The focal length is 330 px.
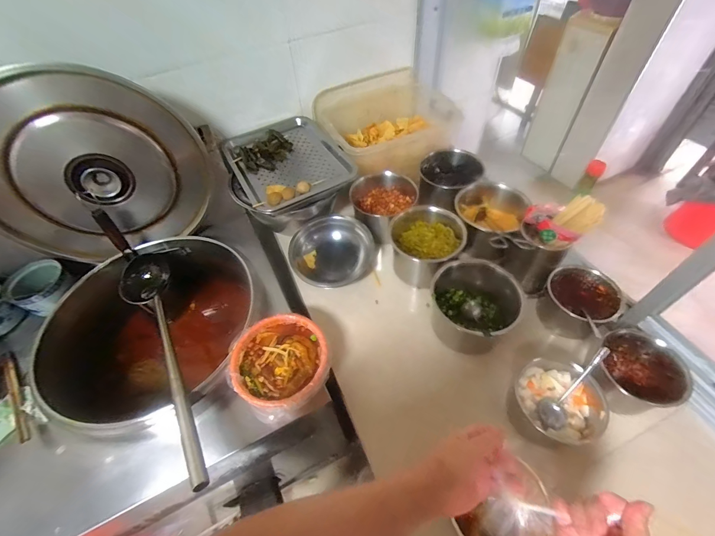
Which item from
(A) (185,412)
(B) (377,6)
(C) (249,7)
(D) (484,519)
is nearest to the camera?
(D) (484,519)

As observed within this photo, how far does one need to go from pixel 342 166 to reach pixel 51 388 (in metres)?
0.911

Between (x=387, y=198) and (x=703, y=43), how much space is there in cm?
206.7

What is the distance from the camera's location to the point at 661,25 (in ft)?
4.704

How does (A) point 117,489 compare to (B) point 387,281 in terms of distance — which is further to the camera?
(B) point 387,281

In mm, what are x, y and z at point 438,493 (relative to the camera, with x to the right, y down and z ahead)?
(92, 255, 376)

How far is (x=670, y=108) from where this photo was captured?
194.7cm

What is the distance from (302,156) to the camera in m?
0.868

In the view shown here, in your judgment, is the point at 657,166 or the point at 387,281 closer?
the point at 387,281

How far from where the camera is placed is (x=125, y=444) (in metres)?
0.611

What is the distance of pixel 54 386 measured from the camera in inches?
32.74

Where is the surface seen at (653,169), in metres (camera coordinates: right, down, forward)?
(1.902, -0.633, 2.143)

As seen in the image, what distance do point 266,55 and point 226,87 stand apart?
0.128m

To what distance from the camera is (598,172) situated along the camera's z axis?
63.2 centimetres

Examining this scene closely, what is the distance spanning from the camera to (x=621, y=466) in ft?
1.860

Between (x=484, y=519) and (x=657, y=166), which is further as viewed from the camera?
(x=657, y=166)

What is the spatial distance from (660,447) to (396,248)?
597 mm

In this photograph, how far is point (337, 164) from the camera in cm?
83.8

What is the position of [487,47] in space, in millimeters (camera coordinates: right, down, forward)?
(419, -712, 1075)

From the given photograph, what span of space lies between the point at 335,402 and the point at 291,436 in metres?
0.150

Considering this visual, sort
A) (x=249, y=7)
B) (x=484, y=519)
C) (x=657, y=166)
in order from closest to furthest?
(x=484, y=519) < (x=249, y=7) < (x=657, y=166)

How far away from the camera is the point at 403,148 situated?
35.46 inches

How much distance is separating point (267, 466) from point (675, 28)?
2693 mm
